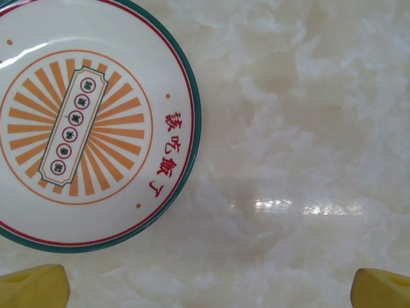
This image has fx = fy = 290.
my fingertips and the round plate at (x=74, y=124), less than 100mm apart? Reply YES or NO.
NO.
